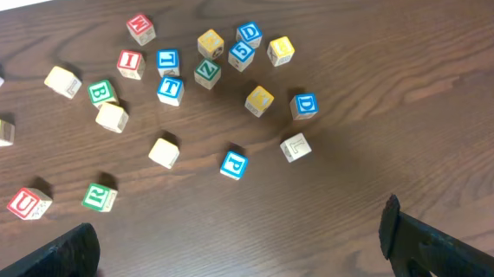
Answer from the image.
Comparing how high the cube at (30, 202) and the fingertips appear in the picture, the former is higher.
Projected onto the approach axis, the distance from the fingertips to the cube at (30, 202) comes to 21.6 centimetres.
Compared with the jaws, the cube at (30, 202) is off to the left.
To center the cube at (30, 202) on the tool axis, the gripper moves 26.1 centimetres left and 14.7 centimetres down.
